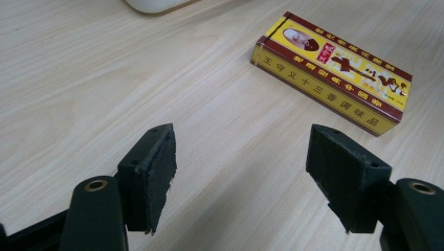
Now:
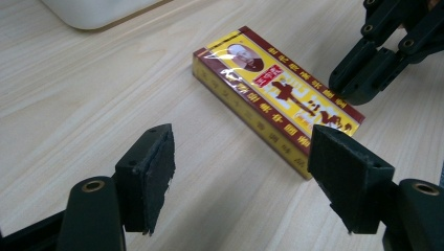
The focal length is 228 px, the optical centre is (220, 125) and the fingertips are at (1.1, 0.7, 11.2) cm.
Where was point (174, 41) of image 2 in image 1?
[225, 28]
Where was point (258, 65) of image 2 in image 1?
[313, 45]
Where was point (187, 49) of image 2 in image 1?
[238, 36]
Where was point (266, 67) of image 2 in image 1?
[321, 46]
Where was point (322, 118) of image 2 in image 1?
[381, 82]
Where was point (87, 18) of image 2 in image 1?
[150, 2]
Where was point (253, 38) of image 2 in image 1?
[299, 21]
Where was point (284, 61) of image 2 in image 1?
[332, 38]
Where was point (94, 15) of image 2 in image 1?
[156, 0]
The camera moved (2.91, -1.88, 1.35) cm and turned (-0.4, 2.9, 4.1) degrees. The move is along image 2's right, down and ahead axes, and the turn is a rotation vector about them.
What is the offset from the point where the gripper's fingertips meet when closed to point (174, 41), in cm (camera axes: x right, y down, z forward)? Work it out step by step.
Same point in image 1: (225, 28)
Lens distortion: small
Corrected for the turn = (225, 28) rotated by (0.4, -2.9, -4.1) degrees = (206, 26)
Shift in x = 206 - 174 = 32 px
Pixels from centre = 206 - 220 = -14 px
Depth = (focal length * move right - pixels from centre * move ahead) / shift = (228 * 2.91 - (-14) * 1.35) / 32 = (663.48 - (-18.9)) / 32 = 682.38 / 32 = 21.3 cm
Right of the camera = (x - centre x) * depth / focal length = (174 - 220) * 21.3 / 228 = -4.3 cm
Down from the camera = (y - centre y) * depth / focal length = (41 - 125) * 21.3 / 228 = -7.8 cm
Offset = (right, down, depth) - fingertips = (-4.3, -7.8, 21.3) - (1.1, 0.7, 11.2) = (-5.4, -8.5, 10.1) cm
Between the fingers? no
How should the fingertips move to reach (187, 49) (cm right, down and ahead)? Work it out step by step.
Same point in image 1: (238, 36)
Lens distortion: small
Corrected for the turn = (238, 36) rotated by (0.4, -2.9, -4.1) degrees = (220, 34)
Shift in x = 220 - 187 = 33 px
Pixels from centre = 220 - 220 = 0 px
Depth = (focal length * move right - pixels from centre * move ahead) / shift = (228 * 2.91 - 0 * 1.35) / 33 = (663.48 - 0) / 33 = 663.48 / 33 = 20.1 cm
Right of the camera = (x - centre x) * depth / focal length = (187 - 220) * 20.1 / 228 = -2.9 cm
Down from the camera = (y - centre y) * depth / focal length = (49 - 125) * 20.1 / 228 = -6.7 cm
Offset = (right, down, depth) - fingertips = (-2.9, -6.7, 20.1) - (1.1, 0.7, 11.2) = (-4.0, -7.4, 8.9) cm
Between the fingers? no
